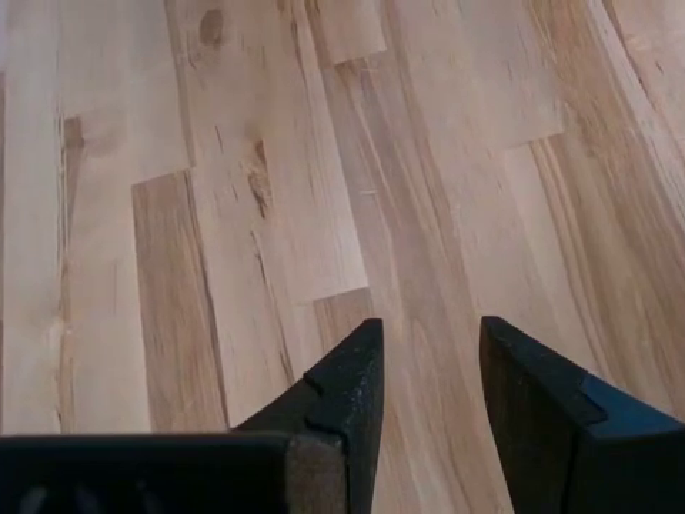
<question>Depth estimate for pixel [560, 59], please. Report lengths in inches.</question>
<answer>approx. 10.2 inches</answer>
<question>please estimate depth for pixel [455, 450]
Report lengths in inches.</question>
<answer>approx. 8.6 inches</answer>
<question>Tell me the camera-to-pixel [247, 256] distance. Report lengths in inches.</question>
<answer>approx. 10.7 inches</answer>
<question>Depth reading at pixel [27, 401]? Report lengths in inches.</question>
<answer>approx. 11.0 inches</answer>
